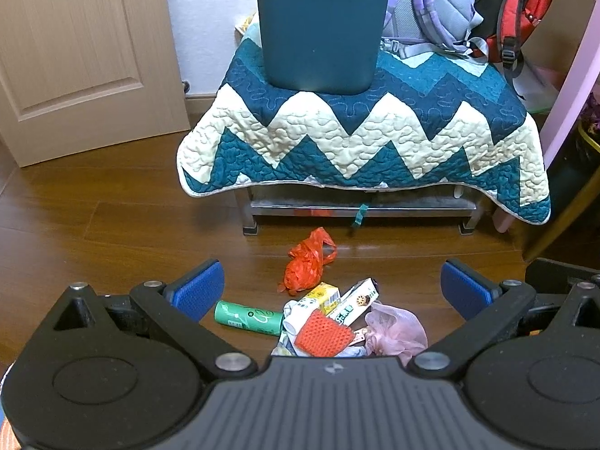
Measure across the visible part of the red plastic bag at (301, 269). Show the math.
Actual size: about 16.1 cm
Endpoints: (288, 291), (326, 232)
Apparent size = sqrt((326 - 288)^2 + (291 - 232)^2) = 70 px
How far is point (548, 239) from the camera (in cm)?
70.8
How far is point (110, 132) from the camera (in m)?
0.966
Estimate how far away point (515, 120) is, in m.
0.579
